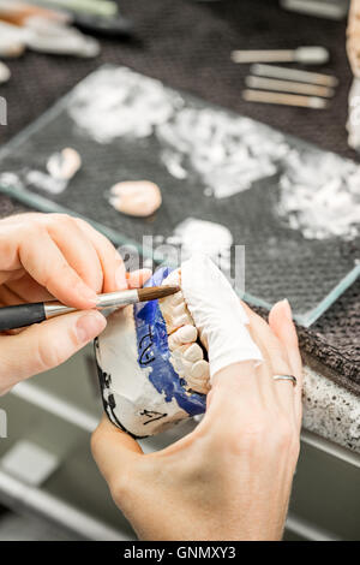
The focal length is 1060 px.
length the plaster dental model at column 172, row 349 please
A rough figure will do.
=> It's 7 cm long.
